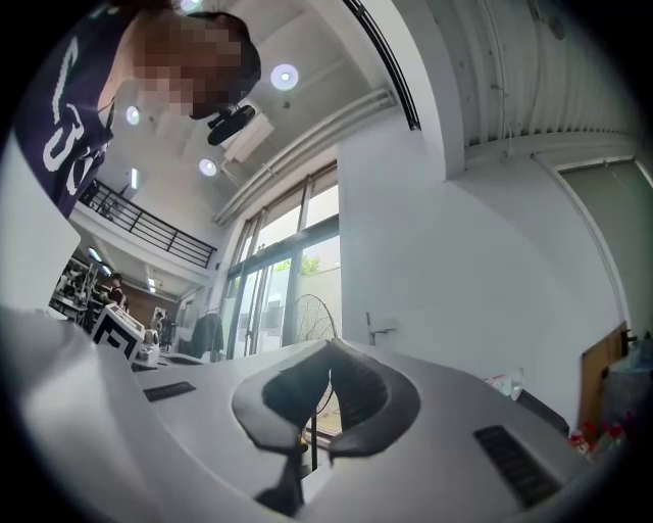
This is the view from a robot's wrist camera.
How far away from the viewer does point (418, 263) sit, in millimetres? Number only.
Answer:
1091
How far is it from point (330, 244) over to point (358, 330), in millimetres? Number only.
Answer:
1368
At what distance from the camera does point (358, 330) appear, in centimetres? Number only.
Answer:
112.5
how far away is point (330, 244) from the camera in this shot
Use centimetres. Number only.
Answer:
222.8
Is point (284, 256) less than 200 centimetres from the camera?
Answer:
No
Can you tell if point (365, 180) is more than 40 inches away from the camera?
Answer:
Yes
